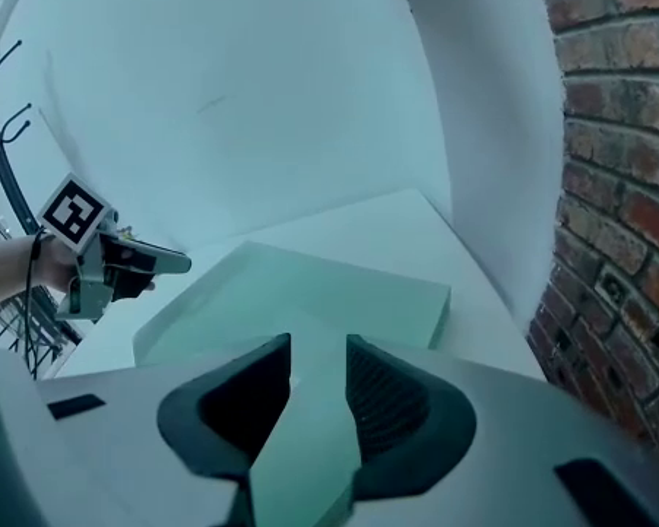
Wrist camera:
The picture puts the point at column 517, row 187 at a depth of 267 mm.
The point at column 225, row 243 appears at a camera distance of 518 mm.
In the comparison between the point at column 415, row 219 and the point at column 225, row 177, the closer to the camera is the point at column 415, row 219.
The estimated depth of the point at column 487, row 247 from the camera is 337 mm.
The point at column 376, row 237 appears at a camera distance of 332 mm.
